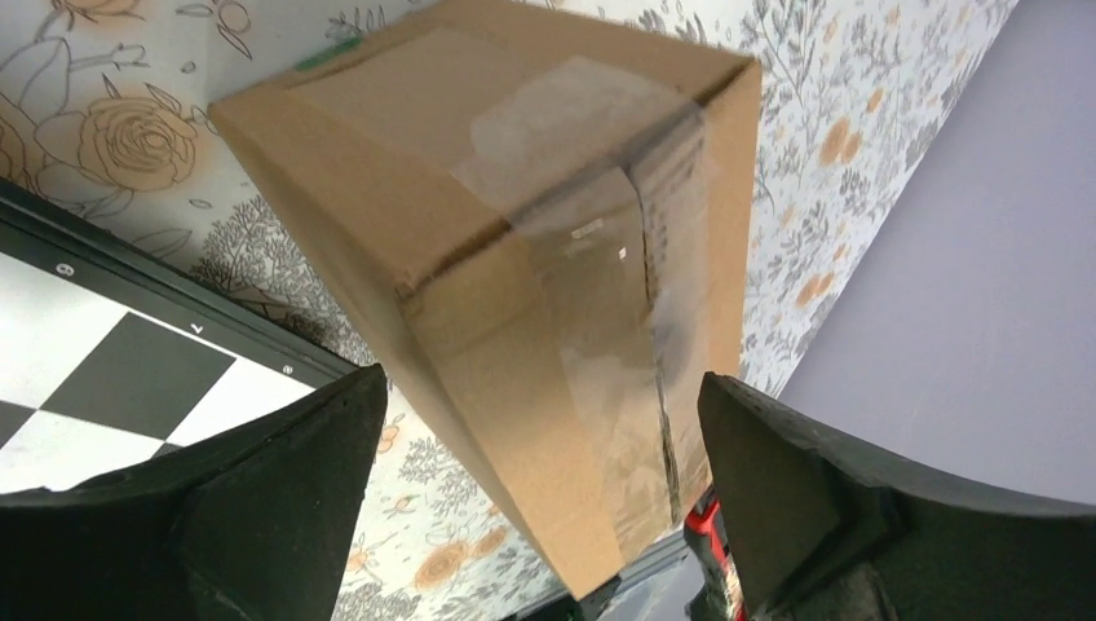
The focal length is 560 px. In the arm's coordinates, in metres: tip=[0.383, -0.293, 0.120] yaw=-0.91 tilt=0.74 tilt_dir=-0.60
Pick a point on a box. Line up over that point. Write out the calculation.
Box: at (512, 193)
Spot straight below the gripper: (542, 386)
Error right in the picture ~ -0.015 m
Error up in the picture ~ 0.065 m
Picture right, in the arm's axes = (cos(yaw), sin(yaw)) = (cos(-0.91), sin(-0.91)) = (0.614, -0.790)
Picture up, in the arm's axes = (-sin(yaw), cos(yaw)) = (0.790, 0.614)
Move = error right * picture right + error up * picture up = -0.015 * (0.614, -0.790) + 0.065 * (0.790, 0.614) = (0.042, 0.052) m
New position = tip + move = (0.383, -0.293) + (0.042, 0.052) = (0.425, -0.241) m
Distance to move = sqrt(0.042**2 + 0.052**2) = 0.067 m
Lined up before moving (within 0.02 m)? 0.067 >= 0.02, so no
